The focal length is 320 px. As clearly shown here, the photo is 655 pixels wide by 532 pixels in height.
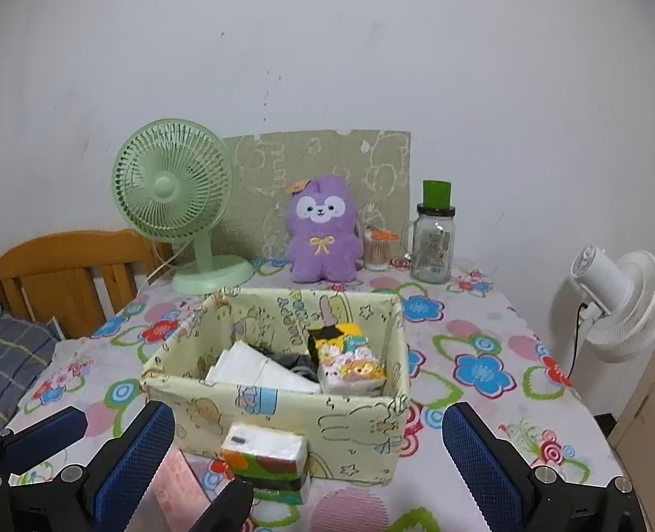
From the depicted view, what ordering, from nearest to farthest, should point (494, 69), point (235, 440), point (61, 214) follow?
point (235, 440) → point (494, 69) → point (61, 214)

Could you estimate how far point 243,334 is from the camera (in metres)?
0.348

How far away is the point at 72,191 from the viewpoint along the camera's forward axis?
678 millimetres

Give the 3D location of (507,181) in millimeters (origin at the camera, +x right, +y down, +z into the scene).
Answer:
(408, -203, 640)

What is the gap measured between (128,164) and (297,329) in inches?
15.58

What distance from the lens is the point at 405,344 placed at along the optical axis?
236 millimetres

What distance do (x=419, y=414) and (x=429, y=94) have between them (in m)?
0.608

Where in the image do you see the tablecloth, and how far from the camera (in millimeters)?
(478, 331), 422 millimeters

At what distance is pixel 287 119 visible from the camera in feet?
2.064

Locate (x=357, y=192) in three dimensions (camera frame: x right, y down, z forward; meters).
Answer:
(0.065, -0.156, 0.677)

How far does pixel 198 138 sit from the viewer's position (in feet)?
1.476

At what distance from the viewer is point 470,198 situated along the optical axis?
0.662 meters

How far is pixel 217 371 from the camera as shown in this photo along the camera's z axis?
0.817 ft

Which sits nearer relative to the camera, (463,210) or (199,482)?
(199,482)

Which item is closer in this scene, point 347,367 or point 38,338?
point 347,367

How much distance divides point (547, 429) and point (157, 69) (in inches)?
36.95

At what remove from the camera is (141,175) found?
44.9cm

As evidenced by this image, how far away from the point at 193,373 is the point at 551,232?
2.657ft
